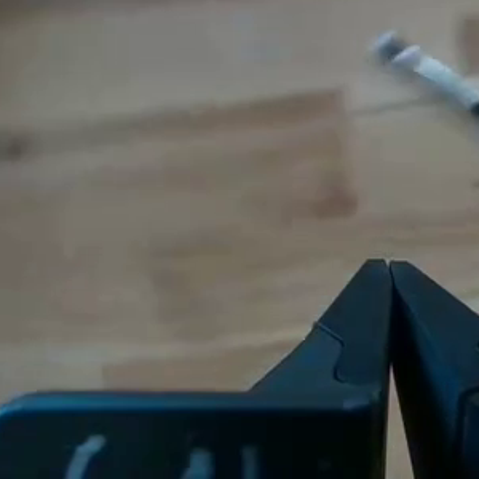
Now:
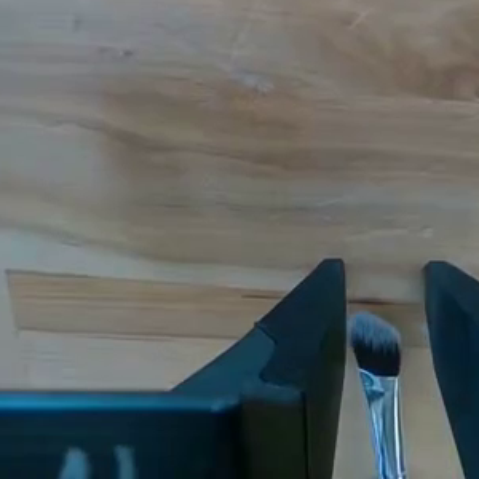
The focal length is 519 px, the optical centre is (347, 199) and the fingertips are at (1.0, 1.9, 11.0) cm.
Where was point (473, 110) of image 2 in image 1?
[345, 219]
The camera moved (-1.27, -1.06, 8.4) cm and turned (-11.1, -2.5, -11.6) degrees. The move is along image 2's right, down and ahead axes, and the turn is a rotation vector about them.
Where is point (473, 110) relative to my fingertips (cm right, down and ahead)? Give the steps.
Same point in image 1: (345, 219)
Lens distortion: small
Without the rotation = (345, 219) rotated by (11.1, 2.5, 11.6) degrees = (374, 120)
Parallax in x = 374 - 473 = -99 px
Pixels from centre = 374 - 347 = 27 px
Depth = (focal length * move right - pixels from centre * move ahead) / parallax = (519 * (-1.27) - 27 * 8.4) / (-99) = (-659.13 - 226.8) / (-99) = -885.93 / (-99) = 8.9 cm
Right of the camera = (x - centre x) * depth / focal length = (473 - 347) * 8.9 / 519 = 2.2 cm
Down from the camera = (y - centre y) * depth / focal length = (110 - 199) * 8.9 / 519 = -1.5 cm
Offset = (right, down, depth) - fingertips = (2.2, -1.5, 8.9) - (1.0, 1.9, 11.0) = (1.2, -3.4, -2.1) cm
Would the fingertips close on that exact spot? no
